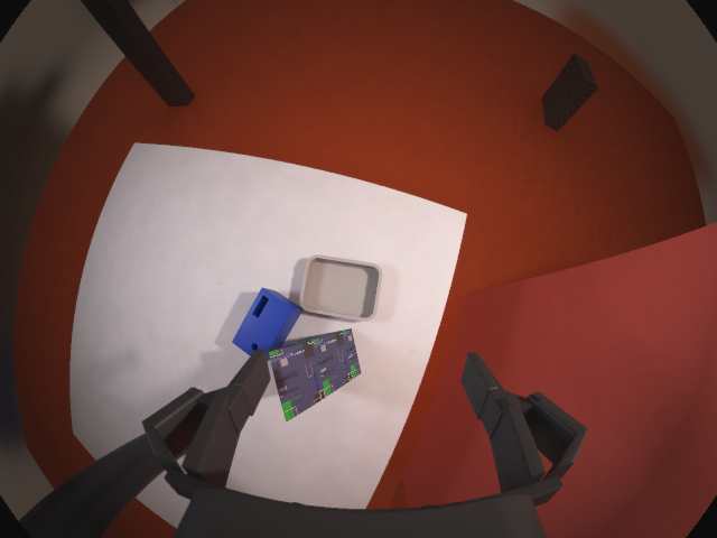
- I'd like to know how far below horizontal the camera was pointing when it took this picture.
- 81 degrees
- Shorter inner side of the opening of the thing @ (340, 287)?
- 8 centimetres
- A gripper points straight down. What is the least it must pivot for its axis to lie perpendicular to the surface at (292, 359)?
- 67 degrees
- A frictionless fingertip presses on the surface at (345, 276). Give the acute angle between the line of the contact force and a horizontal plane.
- 90 degrees
